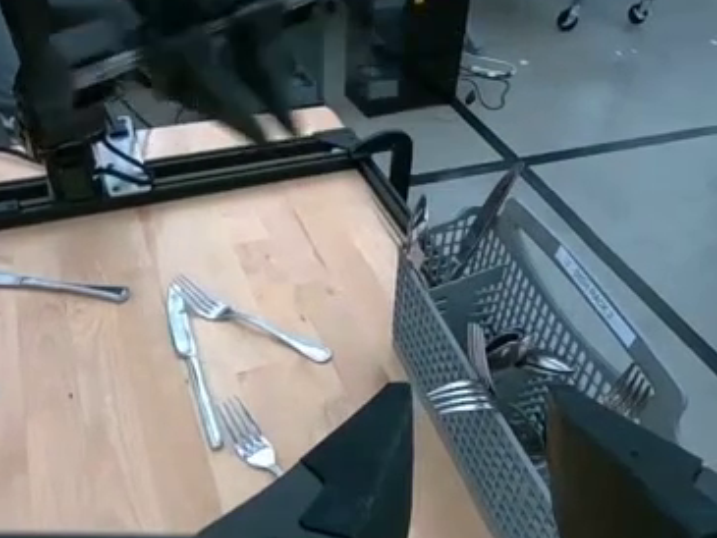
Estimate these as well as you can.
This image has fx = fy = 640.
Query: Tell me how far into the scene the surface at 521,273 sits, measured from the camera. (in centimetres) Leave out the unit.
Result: 54.5
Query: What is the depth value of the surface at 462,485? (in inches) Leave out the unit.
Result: 21.7
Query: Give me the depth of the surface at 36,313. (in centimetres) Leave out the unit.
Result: 69.2
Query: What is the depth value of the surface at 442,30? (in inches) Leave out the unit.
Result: 106.8
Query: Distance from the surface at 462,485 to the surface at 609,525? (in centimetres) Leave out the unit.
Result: 51.0
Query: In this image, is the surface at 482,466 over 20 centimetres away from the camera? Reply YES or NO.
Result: YES
